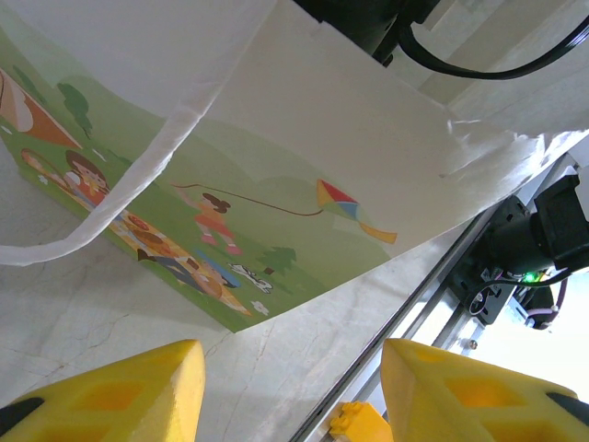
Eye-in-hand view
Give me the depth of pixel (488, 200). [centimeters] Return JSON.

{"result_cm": 8.4}

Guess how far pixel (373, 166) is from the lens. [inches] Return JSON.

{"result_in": 3.4}

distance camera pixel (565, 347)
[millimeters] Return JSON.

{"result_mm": 449}

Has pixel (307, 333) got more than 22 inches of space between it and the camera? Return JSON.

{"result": false}

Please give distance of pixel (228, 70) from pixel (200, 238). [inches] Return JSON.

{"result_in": 4.1}

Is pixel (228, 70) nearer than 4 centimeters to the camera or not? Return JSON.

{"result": false}

